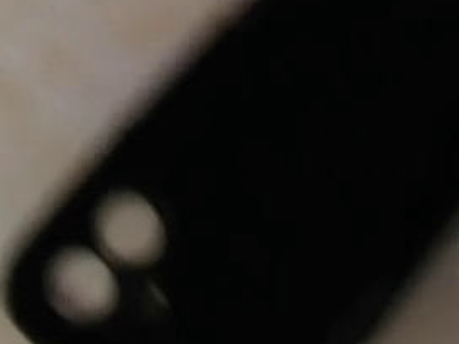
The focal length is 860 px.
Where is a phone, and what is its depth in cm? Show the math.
Location: (307, 155)
Opposite edges: (191, 58), (417, 264)
Span in the image = √((417 − 191)² + (264 − 58)²) = 306 px
True span ≈ 7.6 cm
Depth = focal length × true span ÷ span in the image = 860 × 7.6 ÷ 306 = 21.4 cm
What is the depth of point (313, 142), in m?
0.20
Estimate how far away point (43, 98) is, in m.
0.22
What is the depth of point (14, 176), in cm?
21.5
